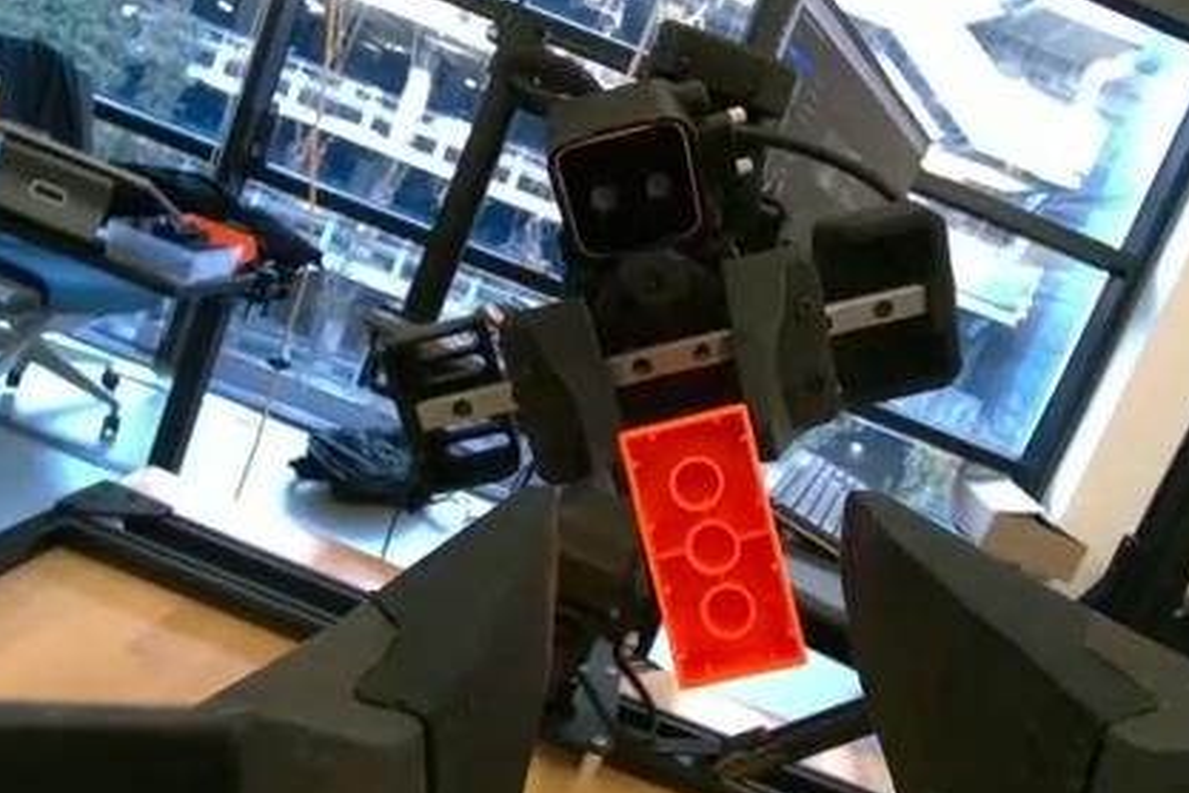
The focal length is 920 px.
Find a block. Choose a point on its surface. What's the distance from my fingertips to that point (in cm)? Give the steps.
Where the fingertips would meet: pixel (704, 532), depth ≈ 11.0 cm
Block: pixel (714, 543), depth ≈ 24.6 cm
Ahead = object depth - fingertip depth = 24.6 - 11.0 = 13.6 cm
Right of the fingertips ≈ 1.5 cm
Down from the fingertips ≈ 2.7 cm
Straight-line distance = sqrt(ahead^2 + right^2 + down^2) = sqrt(13.6^2 + 1.5^2 + 2.7^2) = 13.9 cm
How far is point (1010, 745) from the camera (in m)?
0.067
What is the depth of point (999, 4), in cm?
339.2
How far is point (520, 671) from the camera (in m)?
0.083
